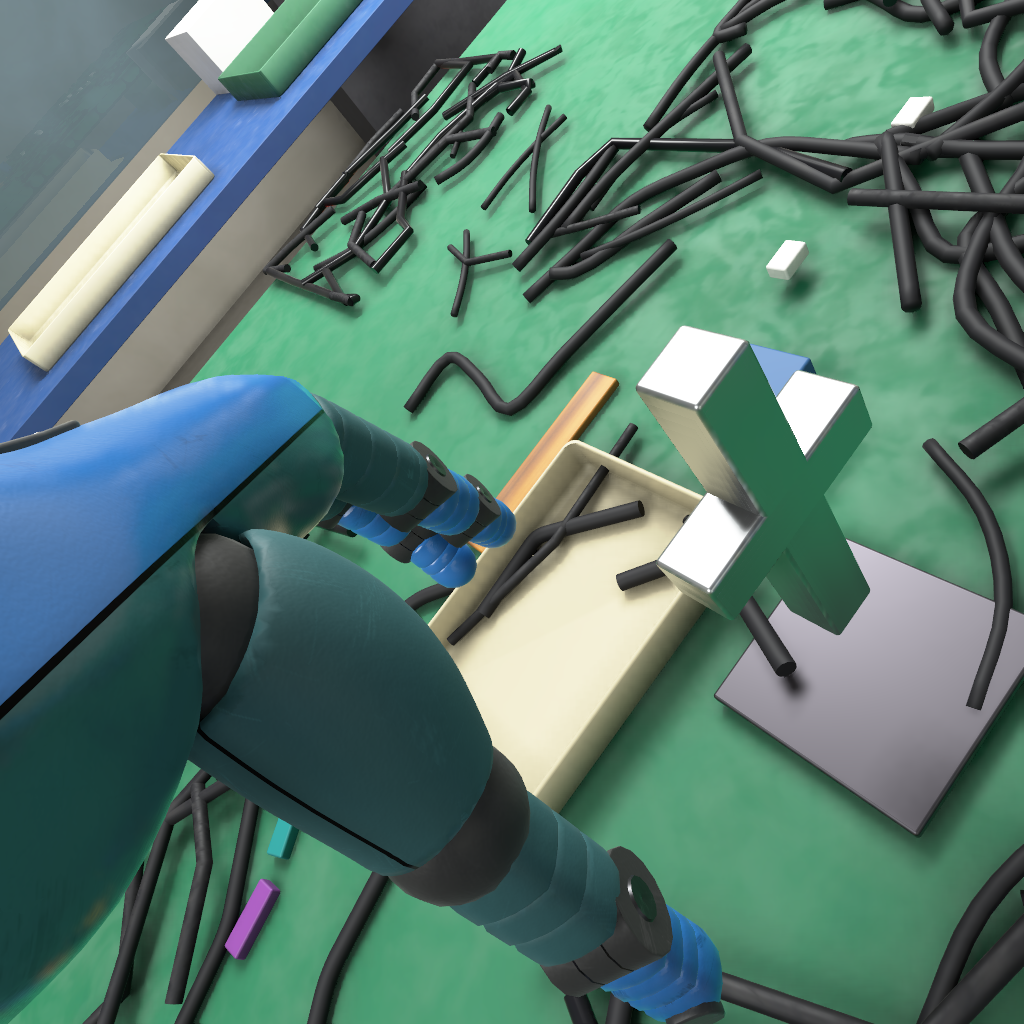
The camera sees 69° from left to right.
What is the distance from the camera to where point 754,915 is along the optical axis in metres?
0.37

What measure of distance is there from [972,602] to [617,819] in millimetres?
225

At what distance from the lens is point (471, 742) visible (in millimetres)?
97

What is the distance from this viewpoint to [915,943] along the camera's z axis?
33.3 cm

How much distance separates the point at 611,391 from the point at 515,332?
0.16 m

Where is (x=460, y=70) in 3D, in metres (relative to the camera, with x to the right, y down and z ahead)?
(-0.076, -0.654, 1.107)

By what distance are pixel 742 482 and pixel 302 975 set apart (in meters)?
0.46

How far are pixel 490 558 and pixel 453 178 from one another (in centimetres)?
63.9

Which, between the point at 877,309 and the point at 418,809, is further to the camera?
the point at 877,309

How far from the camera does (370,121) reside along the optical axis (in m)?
2.86

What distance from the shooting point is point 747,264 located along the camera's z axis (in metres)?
0.60

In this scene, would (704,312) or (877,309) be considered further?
(704,312)

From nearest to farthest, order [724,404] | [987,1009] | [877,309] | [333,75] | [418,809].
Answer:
1. [418,809]
2. [724,404]
3. [987,1009]
4. [877,309]
5. [333,75]

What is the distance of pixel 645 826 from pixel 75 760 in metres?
0.41

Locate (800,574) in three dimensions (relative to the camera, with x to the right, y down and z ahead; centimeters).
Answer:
(10.9, 2.4, 28.2)

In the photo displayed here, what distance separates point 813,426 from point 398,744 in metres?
0.21

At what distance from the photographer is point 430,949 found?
458mm

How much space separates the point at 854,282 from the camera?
0.54 metres

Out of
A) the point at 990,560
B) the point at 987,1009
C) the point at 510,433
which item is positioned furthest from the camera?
the point at 510,433

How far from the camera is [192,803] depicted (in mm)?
608

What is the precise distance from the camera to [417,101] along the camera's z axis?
1.14 metres

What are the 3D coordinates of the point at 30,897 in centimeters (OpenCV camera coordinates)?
(-3.6, 2.9, 5.6)

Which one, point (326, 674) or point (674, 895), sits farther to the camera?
point (674, 895)
